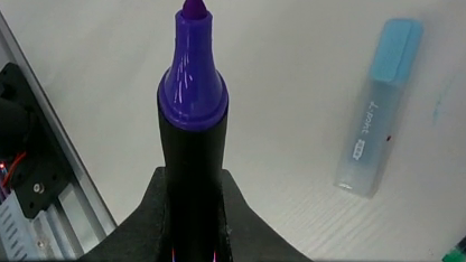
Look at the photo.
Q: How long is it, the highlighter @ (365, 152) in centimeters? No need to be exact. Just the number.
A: 12
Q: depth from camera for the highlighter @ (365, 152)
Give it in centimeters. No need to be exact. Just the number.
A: 27
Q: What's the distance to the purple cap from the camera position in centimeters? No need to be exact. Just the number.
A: 10
